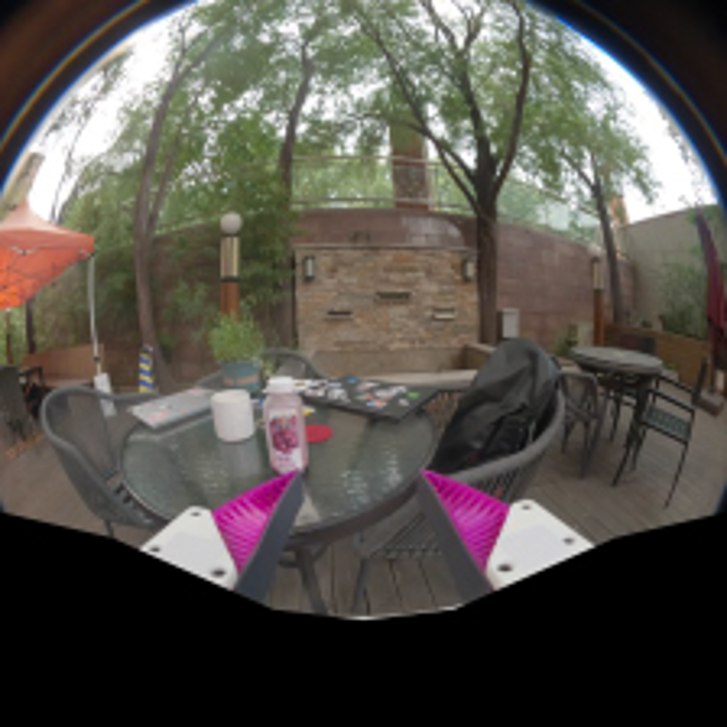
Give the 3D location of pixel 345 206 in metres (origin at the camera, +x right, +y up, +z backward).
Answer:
(-0.237, 1.880, -3.056)

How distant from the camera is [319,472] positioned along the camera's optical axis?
43.1 centimetres

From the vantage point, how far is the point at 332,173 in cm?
291.1

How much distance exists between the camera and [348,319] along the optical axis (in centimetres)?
340.1

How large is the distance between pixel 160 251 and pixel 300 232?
1.771 metres

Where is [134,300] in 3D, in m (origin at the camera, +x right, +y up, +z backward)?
(-2.907, 0.777, -2.599)

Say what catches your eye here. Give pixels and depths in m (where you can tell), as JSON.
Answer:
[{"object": "black backpack", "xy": [498, 407], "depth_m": 0.622}, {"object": "round glass table", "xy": [365, 449]}, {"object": "brick fireplace", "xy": [407, 287], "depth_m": 3.448}, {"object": "orange umbrella", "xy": [34, 254]}, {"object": "clear water bottle", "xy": [287, 423]}, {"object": "white cup", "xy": [232, 417], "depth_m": 0.517}]

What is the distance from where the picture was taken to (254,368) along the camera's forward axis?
2.835 feet

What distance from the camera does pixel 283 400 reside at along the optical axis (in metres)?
0.414

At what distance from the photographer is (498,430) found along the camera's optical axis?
56.5cm

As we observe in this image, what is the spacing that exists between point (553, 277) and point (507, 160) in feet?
6.723

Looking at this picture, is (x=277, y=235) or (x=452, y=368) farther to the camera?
(x=452, y=368)

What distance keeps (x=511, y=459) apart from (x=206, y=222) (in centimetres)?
347.7

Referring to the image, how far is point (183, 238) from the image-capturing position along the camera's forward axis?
100.69 inches

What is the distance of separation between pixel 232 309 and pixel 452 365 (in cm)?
287.2

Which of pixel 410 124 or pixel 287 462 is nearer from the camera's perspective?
pixel 287 462

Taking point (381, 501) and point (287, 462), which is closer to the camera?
point (381, 501)

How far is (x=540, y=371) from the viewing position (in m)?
0.536
